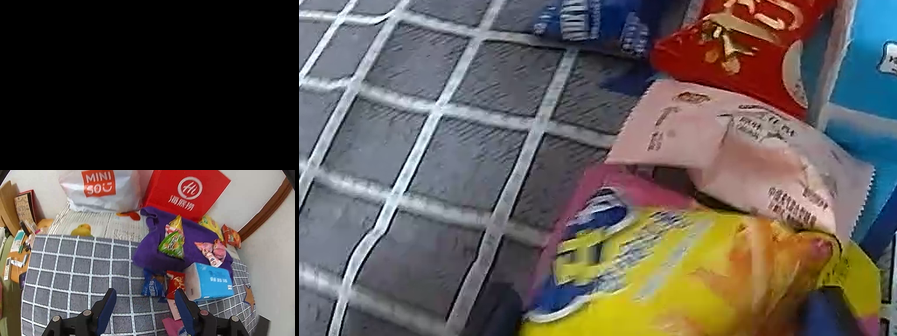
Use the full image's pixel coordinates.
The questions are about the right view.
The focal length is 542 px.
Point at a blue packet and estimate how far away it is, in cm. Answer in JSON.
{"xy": [602, 0], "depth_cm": 19.3}
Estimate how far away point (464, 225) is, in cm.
16.3
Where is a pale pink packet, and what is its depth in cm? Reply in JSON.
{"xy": [742, 157], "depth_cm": 14.6}
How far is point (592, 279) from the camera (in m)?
0.104
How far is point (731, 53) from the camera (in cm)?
17.7
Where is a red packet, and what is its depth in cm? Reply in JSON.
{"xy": [751, 34], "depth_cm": 17.5}
